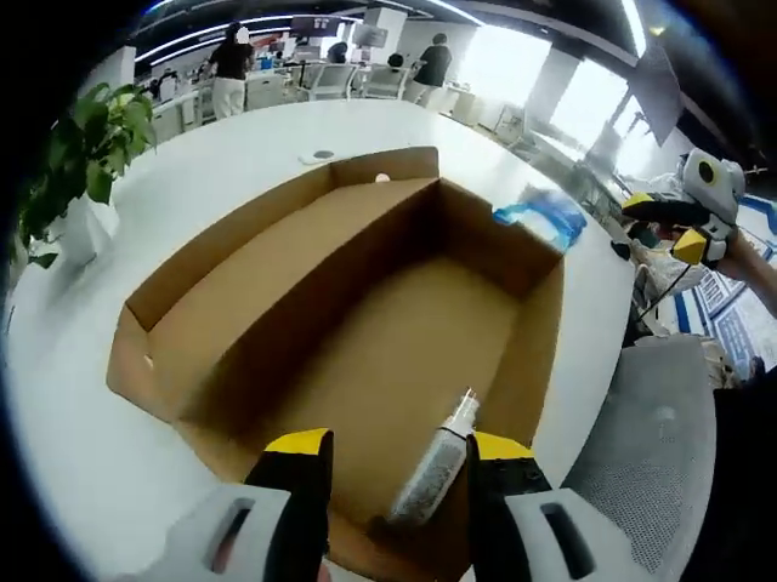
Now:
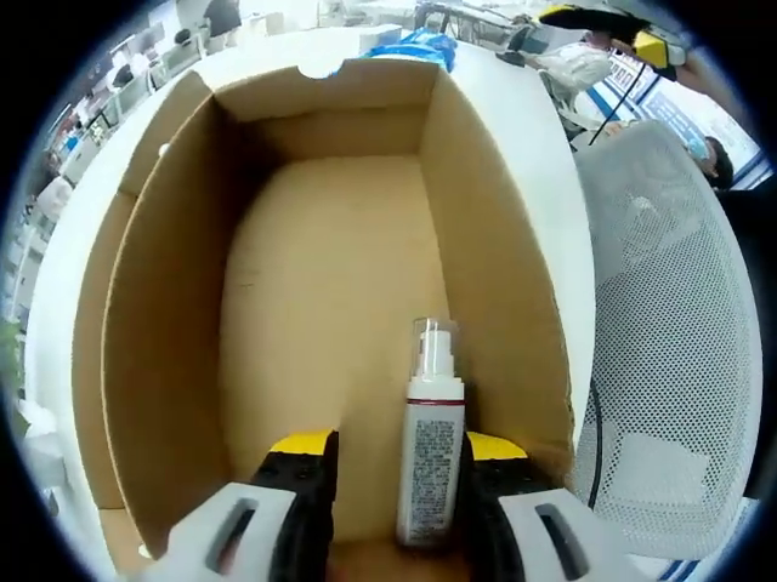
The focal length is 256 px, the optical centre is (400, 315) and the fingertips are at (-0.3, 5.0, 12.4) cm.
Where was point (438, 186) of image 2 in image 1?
[520, 333]
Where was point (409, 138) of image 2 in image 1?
[521, 290]
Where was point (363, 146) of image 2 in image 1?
[493, 276]
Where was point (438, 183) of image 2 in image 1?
[521, 331]
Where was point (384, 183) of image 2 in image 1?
[491, 309]
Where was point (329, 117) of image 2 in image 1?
[487, 246]
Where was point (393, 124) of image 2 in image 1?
[518, 274]
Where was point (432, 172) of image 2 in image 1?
[522, 322]
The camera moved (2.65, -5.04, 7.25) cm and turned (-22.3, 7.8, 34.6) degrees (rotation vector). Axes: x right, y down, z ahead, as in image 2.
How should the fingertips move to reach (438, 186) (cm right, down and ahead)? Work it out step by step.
In image 1: (520, 333)
Lens distortion: too large to triangulate
Depth by eye ≈ 14.7 cm
Right of the camera ≈ 2.5 cm
Down from the camera ≈ -8.3 cm
Offset = (right, down, depth) - fingertips = (2.5, -8.3, 14.7) - (-0.3, 5.0, 12.4) = (2.8, -13.3, 2.3) cm
If I closed now, would that point be between the fingertips? no
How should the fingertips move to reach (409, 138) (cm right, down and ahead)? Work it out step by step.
In image 1: (521, 290)
Lens distortion: too large to triangulate
Depth by eye ≈ 16.6 cm
Right of the camera ≈ 0.7 cm
Down from the camera ≈ -13.9 cm
Offset = (right, down, depth) - fingertips = (0.7, -13.9, 16.6) - (-0.3, 5.0, 12.4) = (1.0, -18.9, 4.2) cm
If I closed now, would that point be between the fingertips? no
